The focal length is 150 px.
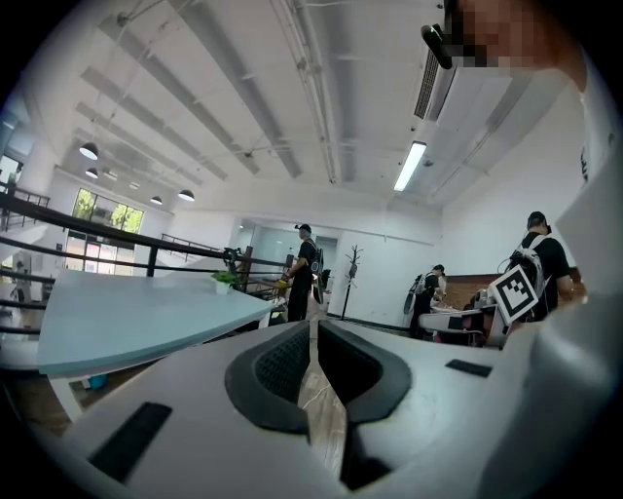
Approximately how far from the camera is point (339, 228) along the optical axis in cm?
373.4

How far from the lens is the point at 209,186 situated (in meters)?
5.215

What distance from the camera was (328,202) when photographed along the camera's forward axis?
3.918 metres

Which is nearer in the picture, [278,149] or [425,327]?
[425,327]

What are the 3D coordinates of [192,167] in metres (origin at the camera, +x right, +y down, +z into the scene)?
(-4.382, -2.956, 4.087)

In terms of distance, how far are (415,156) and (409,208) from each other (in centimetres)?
201.3

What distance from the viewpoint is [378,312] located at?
123.17 inches

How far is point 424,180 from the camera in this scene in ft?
8.921

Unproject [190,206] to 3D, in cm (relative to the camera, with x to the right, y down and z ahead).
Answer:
(-545.2, -187.3, 534.7)

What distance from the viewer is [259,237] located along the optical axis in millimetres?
6000

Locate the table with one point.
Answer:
[126, 316]

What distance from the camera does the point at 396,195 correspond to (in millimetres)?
3486

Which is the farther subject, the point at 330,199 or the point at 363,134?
the point at 330,199

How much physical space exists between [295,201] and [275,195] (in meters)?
0.719

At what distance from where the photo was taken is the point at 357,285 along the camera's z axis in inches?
131.20

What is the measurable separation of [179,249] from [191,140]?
170.28 inches

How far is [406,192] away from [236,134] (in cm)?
462.9
